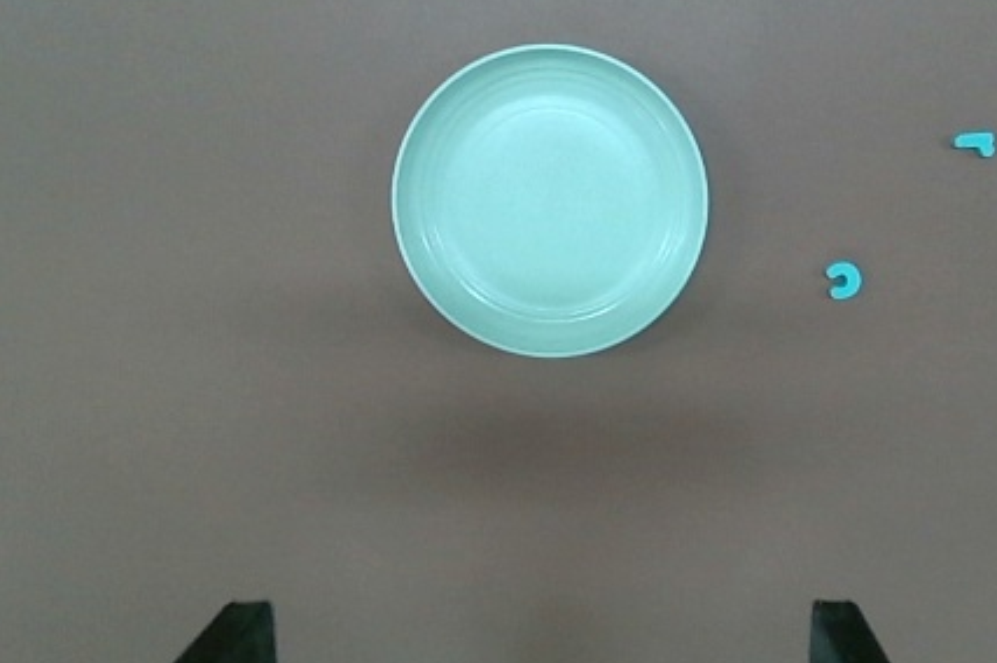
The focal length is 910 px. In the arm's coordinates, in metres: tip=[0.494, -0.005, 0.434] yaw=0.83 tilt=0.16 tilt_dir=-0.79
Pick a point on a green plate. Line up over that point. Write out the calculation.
Green plate: pixel (552, 192)
Spot straight below the gripper: (590, 210)
Offset right in the image ≈ -0.024 m
Offset up in the image ≈ 0.013 m
Image right, in the arm's axes = (cos(yaw), sin(yaw)) = (cos(0.83), sin(0.83)) = (0.675, 0.738)
Image up, in the arm's axes = (-sin(yaw), cos(yaw)) = (-0.738, 0.675)
Move = offset right × image right + offset up × image up = -0.024 × (0.675, 0.738) + 0.013 × (-0.738, 0.675) = (-0.026, -0.009) m
Goal = tip + move = (0.494, -0.005) + (-0.026, -0.009) = (0.468, -0.014) m
Length of the move = √((-0.026)² + (-0.009)²) = 0.028 m
Lined up before the move (within 0.02 m)? 0.028 ≥ 0.02, so no
